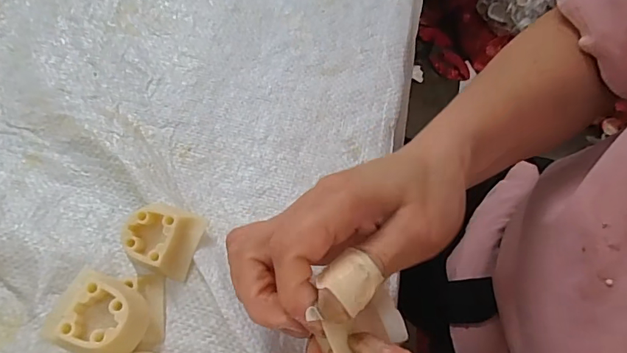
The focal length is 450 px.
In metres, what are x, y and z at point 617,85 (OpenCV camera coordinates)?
(0.187, -0.056, 0.276)

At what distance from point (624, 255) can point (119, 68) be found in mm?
339

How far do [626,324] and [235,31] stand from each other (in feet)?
1.042

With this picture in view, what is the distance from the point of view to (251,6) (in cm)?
36.8

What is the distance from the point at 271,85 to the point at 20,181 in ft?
0.581

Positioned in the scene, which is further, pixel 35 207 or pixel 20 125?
pixel 20 125

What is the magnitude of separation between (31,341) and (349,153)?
0.703 ft

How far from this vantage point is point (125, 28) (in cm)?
35.2

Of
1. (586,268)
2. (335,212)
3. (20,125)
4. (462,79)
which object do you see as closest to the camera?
(335,212)

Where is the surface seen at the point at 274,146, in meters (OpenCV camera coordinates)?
(-0.027, -0.020, 0.307)

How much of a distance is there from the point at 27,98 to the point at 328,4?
0.780 feet

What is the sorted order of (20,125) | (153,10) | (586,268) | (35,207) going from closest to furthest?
(586,268)
(35,207)
(20,125)
(153,10)

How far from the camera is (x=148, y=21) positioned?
35.7cm

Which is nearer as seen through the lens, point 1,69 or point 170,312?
point 170,312

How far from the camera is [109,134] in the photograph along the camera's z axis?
297 mm

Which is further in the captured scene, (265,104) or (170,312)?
(265,104)

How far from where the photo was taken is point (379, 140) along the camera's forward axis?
0.315m

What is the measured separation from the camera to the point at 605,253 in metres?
0.233

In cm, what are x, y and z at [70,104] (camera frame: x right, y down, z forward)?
(-16.7, -4.9, 30.9)

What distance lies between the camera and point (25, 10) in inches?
14.04

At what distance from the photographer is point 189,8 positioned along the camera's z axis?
364 mm

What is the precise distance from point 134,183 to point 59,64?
0.122 m

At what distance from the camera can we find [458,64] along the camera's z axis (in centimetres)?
126.8
